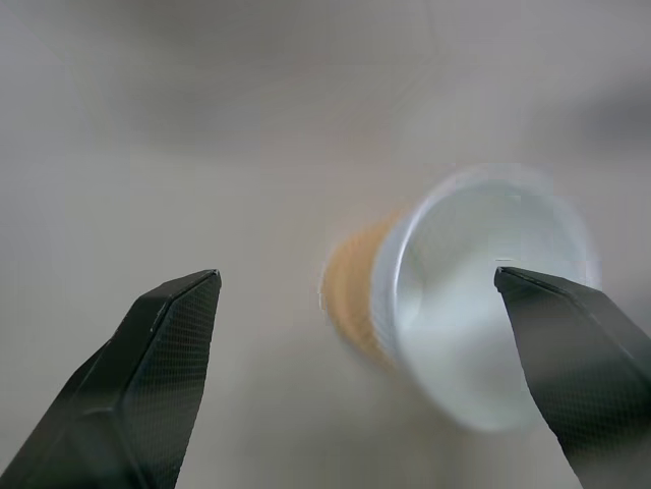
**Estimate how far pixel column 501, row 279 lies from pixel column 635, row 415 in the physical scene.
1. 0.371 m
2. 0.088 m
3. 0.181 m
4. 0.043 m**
4

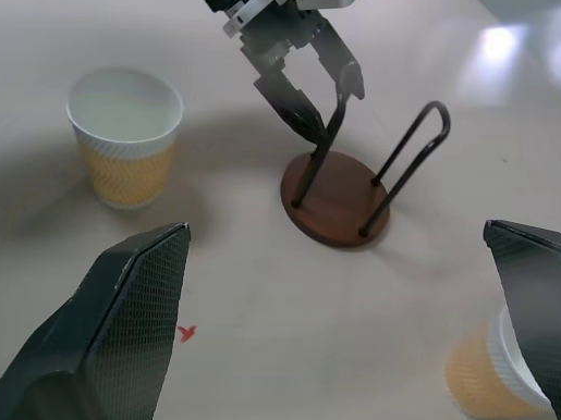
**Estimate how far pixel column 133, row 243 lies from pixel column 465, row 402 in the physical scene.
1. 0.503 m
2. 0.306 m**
2

